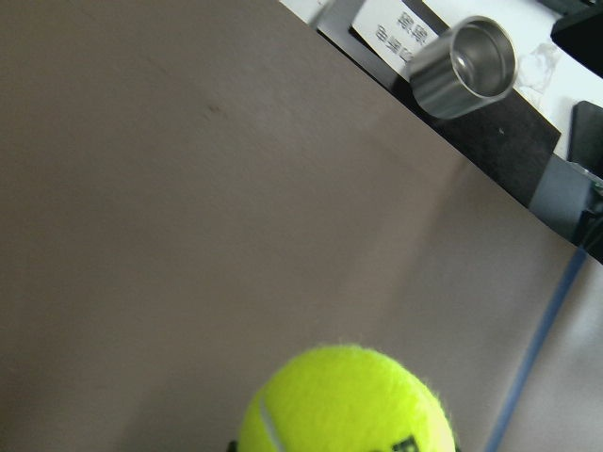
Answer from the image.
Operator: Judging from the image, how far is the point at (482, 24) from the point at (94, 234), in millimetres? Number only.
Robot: 276
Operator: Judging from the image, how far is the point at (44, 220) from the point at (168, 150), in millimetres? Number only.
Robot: 71
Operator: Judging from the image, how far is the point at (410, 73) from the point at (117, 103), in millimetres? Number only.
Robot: 205
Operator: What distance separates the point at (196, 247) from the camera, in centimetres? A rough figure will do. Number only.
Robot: 24
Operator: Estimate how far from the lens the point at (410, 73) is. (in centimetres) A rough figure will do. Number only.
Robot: 32
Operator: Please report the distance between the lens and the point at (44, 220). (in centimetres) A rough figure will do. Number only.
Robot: 22
